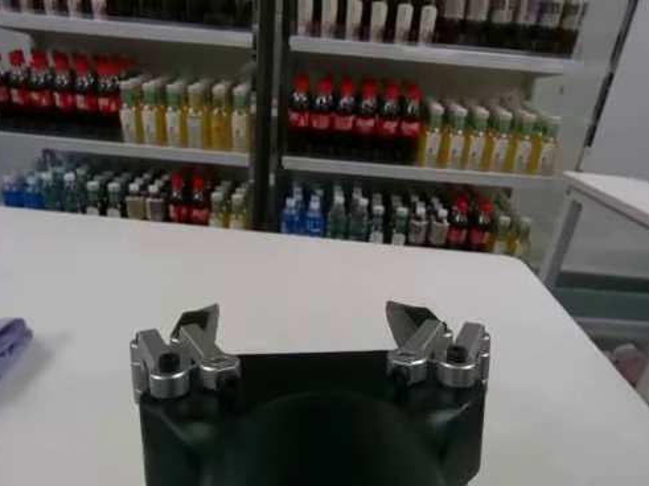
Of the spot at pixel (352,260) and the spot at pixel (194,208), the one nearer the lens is the spot at pixel (352,260).
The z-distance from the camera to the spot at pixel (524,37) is 133cm.
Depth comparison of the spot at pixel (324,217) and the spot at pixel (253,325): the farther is the spot at pixel (324,217).
